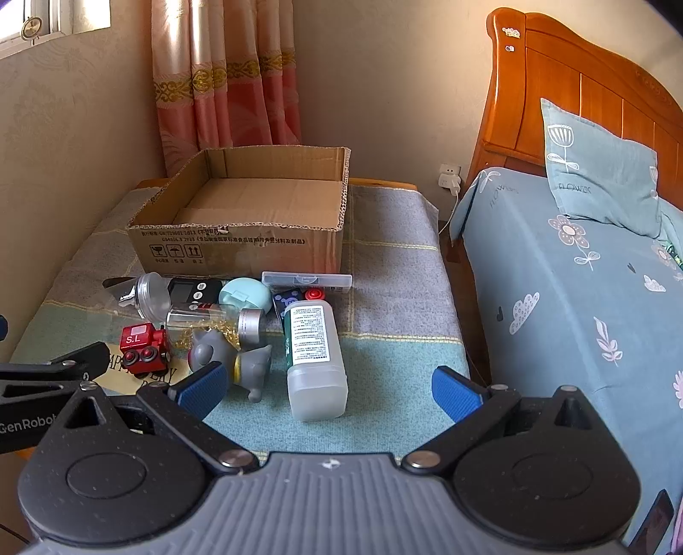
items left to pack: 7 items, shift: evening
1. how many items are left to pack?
7 items
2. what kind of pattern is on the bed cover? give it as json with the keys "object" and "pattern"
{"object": "bed cover", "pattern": "flowers and leaves"}
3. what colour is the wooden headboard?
the headboard is an orange-brown colour.
4. How far back from the lens is the red toy train located at column 143, row 344 in m? A rough figure will do. Number only.
0.27
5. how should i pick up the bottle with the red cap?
grip around its body, keep it upright
